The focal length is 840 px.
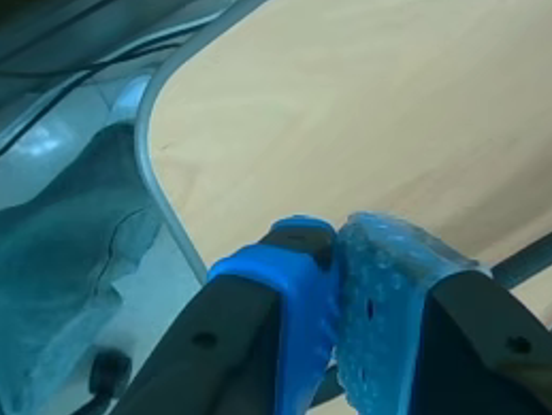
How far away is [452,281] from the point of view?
10.5cm

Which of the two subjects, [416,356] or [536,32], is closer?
[416,356]

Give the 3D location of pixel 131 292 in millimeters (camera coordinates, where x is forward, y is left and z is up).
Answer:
(1199, 208, -123)

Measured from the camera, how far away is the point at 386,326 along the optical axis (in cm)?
11.5

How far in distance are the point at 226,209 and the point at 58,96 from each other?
80.1 centimetres

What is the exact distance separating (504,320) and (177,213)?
347 mm

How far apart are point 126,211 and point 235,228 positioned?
0.500 metres

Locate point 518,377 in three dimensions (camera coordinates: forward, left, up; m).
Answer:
(0.085, -0.024, -0.017)

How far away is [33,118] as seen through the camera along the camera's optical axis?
1175 millimetres

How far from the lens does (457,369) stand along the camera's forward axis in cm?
9.6

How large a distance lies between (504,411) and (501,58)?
35.0 centimetres

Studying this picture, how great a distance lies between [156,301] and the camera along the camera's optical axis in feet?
3.957

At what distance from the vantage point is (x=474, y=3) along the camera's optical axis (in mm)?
407

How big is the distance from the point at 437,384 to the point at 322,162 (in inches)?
12.91

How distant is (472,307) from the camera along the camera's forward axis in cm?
9.9

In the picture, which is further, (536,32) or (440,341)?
(536,32)

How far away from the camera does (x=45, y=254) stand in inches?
31.98

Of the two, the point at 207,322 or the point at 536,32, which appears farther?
the point at 536,32

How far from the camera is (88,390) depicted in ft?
3.926

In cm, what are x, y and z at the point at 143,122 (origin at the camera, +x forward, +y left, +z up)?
(42.5, 6.7, 4.3)

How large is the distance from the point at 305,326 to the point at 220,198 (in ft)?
1.047
